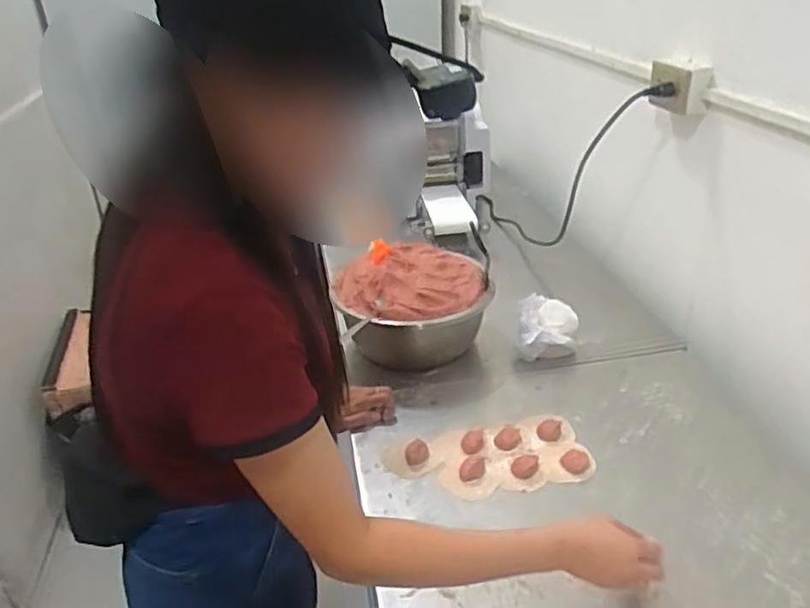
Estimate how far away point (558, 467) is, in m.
0.929
